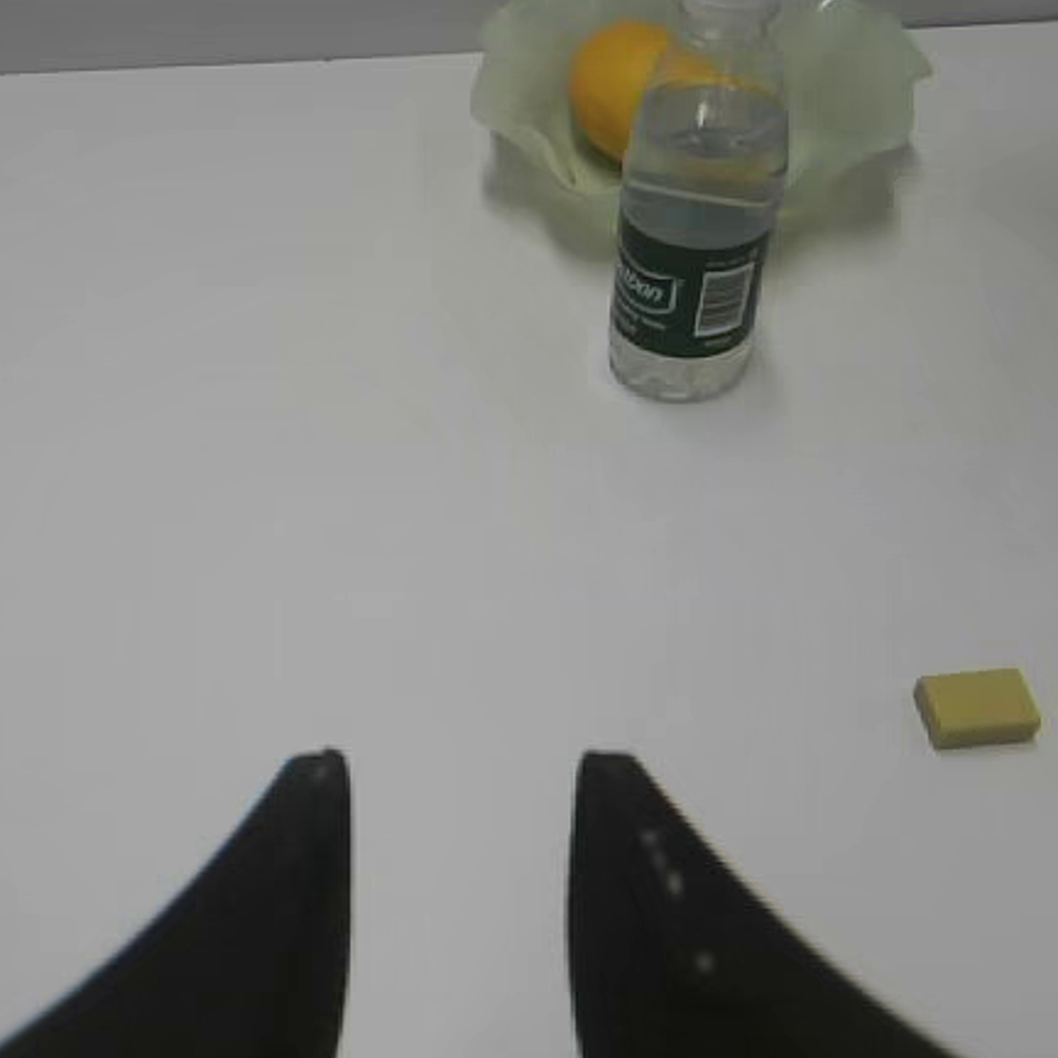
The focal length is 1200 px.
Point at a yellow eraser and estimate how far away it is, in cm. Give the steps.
Pixel: (973, 709)
Edges: (921, 714), (1033, 703)
Apparent size = sqrt((1033 - 921)^2 + (714 - 703)^2) = 113 px
Physical size: about 3.4 cm
Distance = focal length * physical size / apparent size = 1200 * 3.4 / 113 = 36.1 cm
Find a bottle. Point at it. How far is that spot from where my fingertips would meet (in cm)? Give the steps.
Where the fingertips would meet: at (458, 875), depth: about 12.0 cm
Bottle: at (706, 157), depth: about 42.0 cm
Ahead = object depth - fingertip depth = 42.0 - 12.0 = 30.0 cm
Right of the fingertips: about 9.3 cm
Down from the fingertips: about -16.1 cm
Straight-line distance = sqrt(ahead^2 + right^2 + down^2) = sqrt(30.0^2 + 9.3^2 + (-16.1)^2) = 35.3 cm
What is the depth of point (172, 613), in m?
0.432
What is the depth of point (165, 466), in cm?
48.0
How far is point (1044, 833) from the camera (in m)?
0.367
